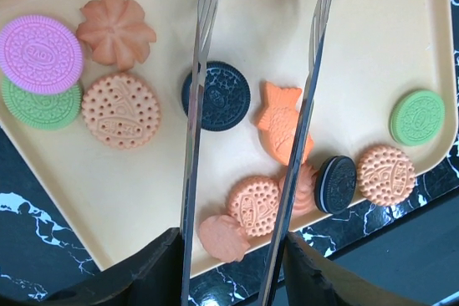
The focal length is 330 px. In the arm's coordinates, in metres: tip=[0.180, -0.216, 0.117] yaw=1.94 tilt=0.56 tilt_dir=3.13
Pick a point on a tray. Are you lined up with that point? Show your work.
Tray: pixel (386, 41)
Where the gripper would land: (202, 172)
Offset right in the image ~ 0.137 m
Offset up in the image ~ 0.095 m
Image right, in the arm's axes = (cos(yaw), sin(yaw)) = (cos(1.94), sin(1.94)) = (-0.361, 0.933)
Image up, in the arm's axes = (-sin(yaw), cos(yaw)) = (-0.933, -0.361)
Move = offset right * image right + offset up * image up = 0.137 * (-0.361, 0.933) + 0.095 * (-0.933, -0.361) = (-0.138, 0.094) m
New position = tip + move = (0.180, -0.216) + (-0.138, 0.094) = (0.042, -0.122) m
Distance to move = sqrt((-0.138)**2 + 0.094**2) = 0.167 m
Lined up (within 0.02 m)? 0.167 >= 0.02, so no
